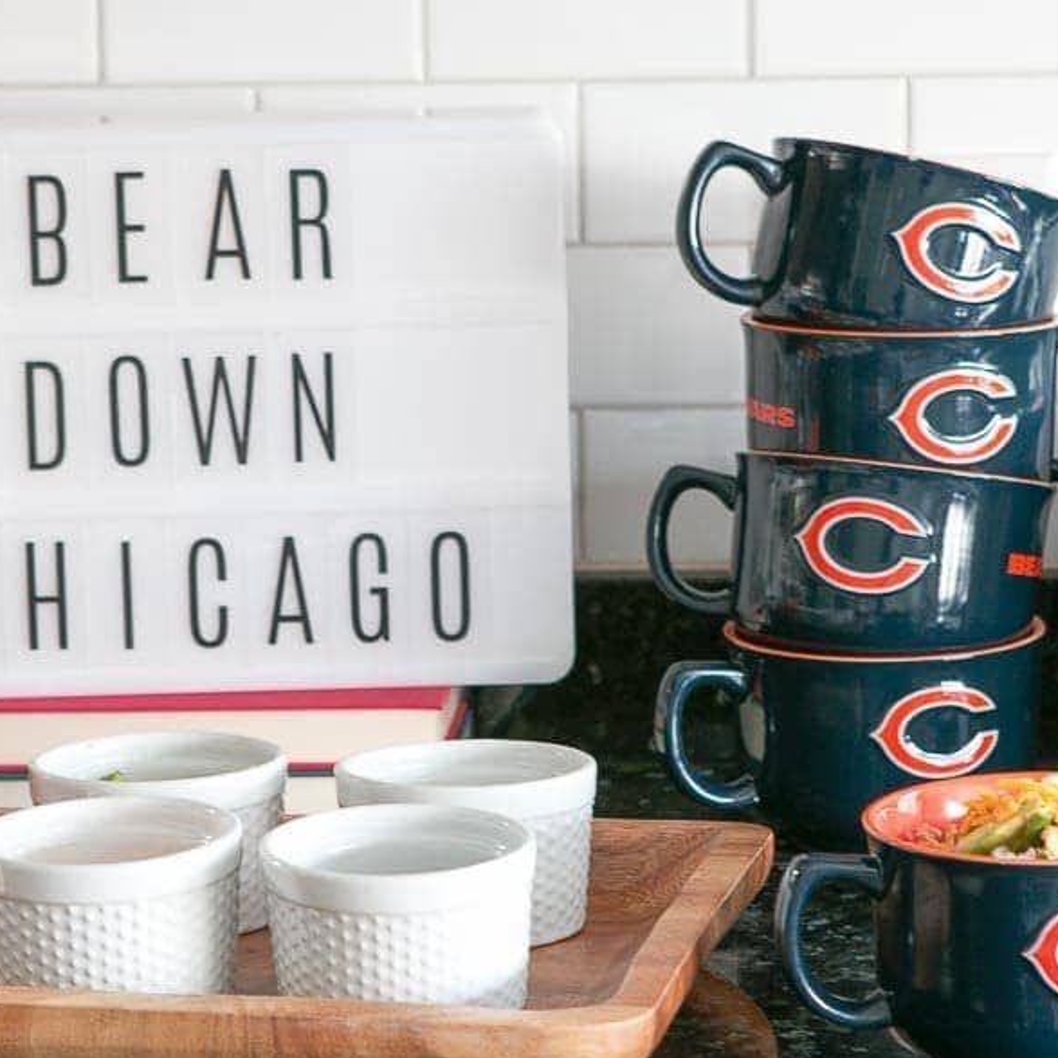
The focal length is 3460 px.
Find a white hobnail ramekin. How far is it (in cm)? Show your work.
Position in the image: (402, 905)
Opposite edges: (269, 894), (529, 916)
Apparent size = √((529 − 269)² + (916 − 894)²) = 261 px
True size ≈ 8.7 cm
Depth = focal length × true size ÷ apparent size = 3460 × 8.7 ÷ 261 = 115.3 cm
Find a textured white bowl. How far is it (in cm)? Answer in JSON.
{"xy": [109, 894], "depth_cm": 116.2}
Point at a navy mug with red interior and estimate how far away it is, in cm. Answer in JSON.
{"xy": [1035, 945], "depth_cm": 111.6}
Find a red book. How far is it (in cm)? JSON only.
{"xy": [175, 714], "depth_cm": 152.4}
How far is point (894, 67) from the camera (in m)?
1.578
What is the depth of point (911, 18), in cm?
157.2
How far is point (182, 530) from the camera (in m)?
1.529
